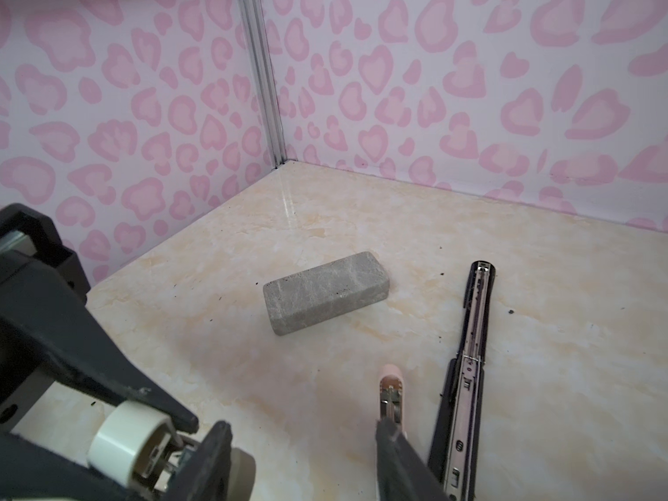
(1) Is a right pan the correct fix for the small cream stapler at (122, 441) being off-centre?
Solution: no
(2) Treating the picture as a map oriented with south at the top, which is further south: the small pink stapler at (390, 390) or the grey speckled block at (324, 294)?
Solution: the grey speckled block
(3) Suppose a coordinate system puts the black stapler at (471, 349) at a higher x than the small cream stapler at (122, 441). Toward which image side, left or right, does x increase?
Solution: right
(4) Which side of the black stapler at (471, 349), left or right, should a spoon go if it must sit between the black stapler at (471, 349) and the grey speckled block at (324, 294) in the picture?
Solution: left
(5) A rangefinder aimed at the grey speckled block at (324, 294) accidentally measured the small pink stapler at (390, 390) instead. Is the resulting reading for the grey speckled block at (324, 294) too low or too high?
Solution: too low
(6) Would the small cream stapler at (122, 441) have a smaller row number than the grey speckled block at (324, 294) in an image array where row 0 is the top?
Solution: no
